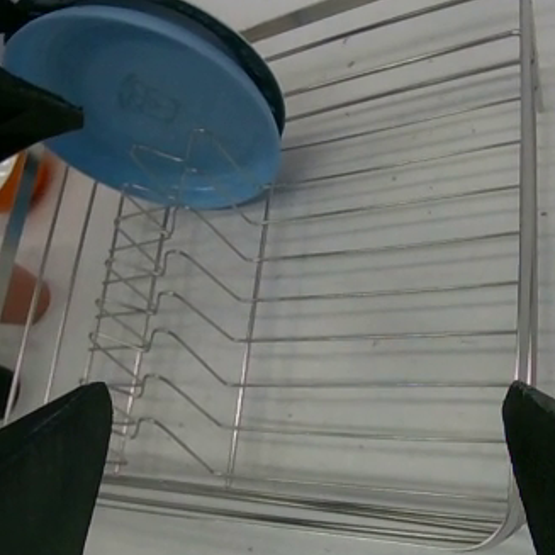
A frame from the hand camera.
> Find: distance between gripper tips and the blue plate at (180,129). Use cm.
37.6 centimetres
